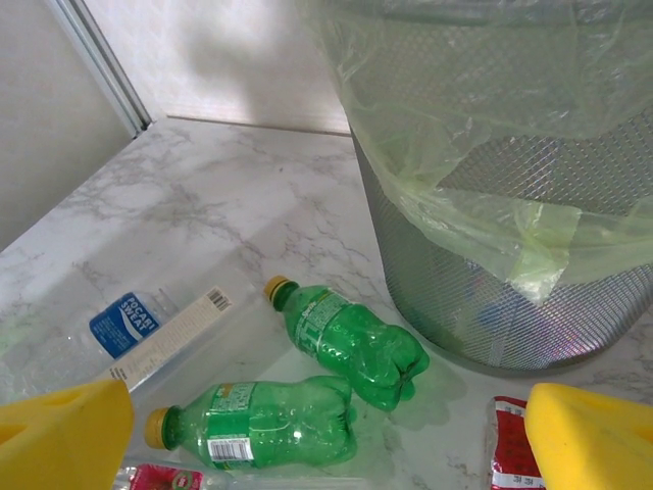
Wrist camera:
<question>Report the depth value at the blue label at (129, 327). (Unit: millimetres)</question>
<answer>356 millimetres</answer>
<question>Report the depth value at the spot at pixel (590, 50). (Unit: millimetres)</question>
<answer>108 millimetres</answer>
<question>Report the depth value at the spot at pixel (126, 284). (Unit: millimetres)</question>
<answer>476 millimetres</answer>
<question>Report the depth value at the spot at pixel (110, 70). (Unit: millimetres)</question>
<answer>713 millimetres</answer>
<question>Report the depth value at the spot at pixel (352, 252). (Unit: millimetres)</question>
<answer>437 millimetres</answer>
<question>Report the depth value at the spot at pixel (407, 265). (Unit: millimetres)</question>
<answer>271 millimetres</answer>
